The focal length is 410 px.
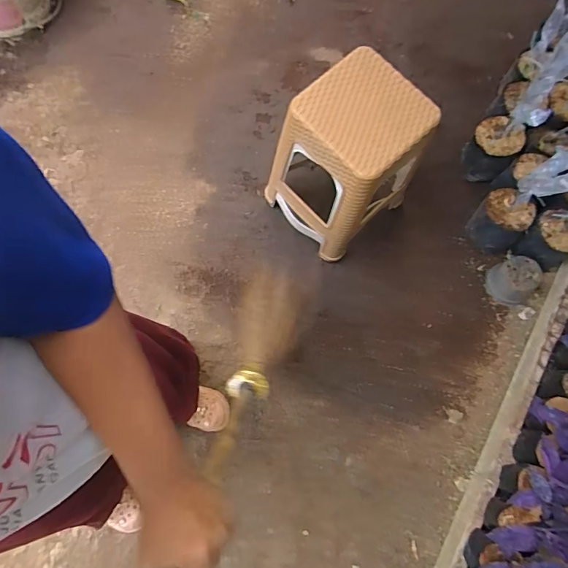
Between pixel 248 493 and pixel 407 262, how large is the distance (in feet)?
2.96

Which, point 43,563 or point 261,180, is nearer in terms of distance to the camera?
point 43,563

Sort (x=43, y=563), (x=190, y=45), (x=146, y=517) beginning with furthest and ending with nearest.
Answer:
(x=190, y=45) → (x=43, y=563) → (x=146, y=517)

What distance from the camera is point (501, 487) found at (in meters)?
1.07

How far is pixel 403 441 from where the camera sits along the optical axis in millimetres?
1227

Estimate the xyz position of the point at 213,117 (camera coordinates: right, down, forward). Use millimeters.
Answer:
(-267, -633, 1556)

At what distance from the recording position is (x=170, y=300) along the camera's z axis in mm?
1339

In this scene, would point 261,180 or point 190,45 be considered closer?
point 261,180

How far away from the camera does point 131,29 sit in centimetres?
164.6

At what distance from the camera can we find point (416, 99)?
987 mm

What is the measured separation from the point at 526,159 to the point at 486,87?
340mm

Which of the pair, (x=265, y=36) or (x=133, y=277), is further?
(x=265, y=36)

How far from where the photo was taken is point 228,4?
1672 millimetres

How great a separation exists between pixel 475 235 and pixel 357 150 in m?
0.64

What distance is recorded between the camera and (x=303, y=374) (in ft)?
4.15

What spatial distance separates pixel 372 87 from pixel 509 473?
104.1 centimetres

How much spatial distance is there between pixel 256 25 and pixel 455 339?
1423 mm

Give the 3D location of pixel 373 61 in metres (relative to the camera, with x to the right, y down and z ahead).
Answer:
(0.219, -0.544, 1.003)

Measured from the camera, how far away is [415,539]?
115.2cm

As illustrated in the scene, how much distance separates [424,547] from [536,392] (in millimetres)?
530

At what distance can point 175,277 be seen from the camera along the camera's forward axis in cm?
136.7

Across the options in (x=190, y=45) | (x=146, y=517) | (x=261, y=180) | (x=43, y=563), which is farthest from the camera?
(x=190, y=45)

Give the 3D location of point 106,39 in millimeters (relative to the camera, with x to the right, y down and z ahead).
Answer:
(-708, -972, 1633)
